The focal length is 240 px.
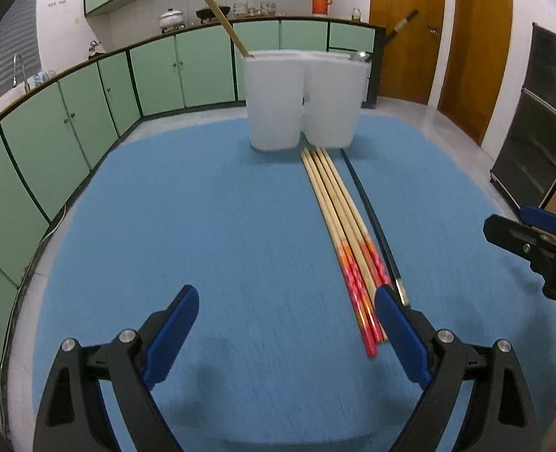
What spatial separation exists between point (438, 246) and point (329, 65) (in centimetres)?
22.1

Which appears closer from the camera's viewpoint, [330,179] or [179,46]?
[330,179]

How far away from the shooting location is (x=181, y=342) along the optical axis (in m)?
0.089

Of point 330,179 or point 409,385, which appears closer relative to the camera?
point 409,385

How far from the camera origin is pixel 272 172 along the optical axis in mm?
266

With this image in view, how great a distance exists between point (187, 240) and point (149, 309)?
0.072m

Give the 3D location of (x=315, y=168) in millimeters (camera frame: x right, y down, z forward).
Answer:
(43, -65, 263)

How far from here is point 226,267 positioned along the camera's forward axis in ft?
0.602

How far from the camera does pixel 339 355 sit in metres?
0.133

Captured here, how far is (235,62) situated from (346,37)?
0.897 meters

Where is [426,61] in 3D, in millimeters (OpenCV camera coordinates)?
(1642, -1858, 1785)

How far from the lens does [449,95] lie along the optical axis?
188.1cm

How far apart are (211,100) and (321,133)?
188.2 cm

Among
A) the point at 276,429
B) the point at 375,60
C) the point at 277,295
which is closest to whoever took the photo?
the point at 276,429

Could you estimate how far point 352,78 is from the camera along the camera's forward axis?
225 millimetres

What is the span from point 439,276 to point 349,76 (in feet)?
0.754

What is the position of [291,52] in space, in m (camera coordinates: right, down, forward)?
(0.015, -0.227, 0.249)

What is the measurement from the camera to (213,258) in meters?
0.190

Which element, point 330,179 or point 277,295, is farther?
point 330,179

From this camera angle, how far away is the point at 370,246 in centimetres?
18.7

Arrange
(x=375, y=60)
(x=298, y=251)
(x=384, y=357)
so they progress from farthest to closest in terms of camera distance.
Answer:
(x=375, y=60)
(x=298, y=251)
(x=384, y=357)

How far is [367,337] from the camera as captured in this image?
0.137 m

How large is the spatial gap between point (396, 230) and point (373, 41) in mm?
1961
